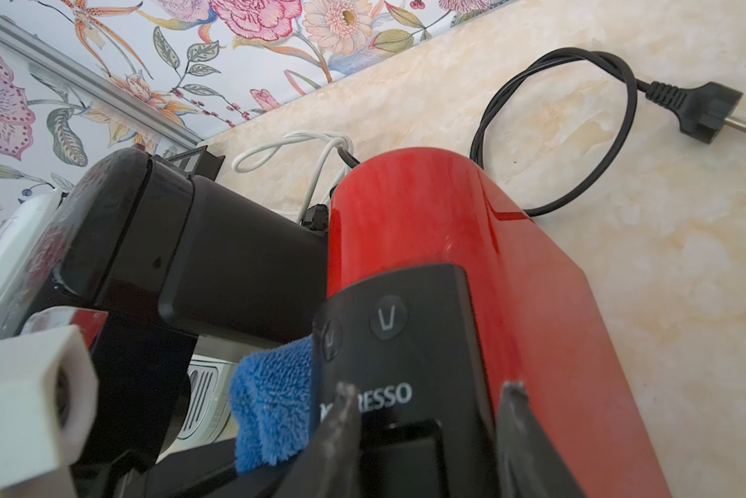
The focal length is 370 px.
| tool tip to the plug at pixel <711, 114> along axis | 18.6 cm |
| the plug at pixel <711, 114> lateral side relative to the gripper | right |
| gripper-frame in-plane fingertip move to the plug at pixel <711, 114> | 19.1 cm to the right, 2.7 cm up |
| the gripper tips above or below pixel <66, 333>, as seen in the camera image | below |
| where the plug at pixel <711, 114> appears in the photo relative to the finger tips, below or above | above |
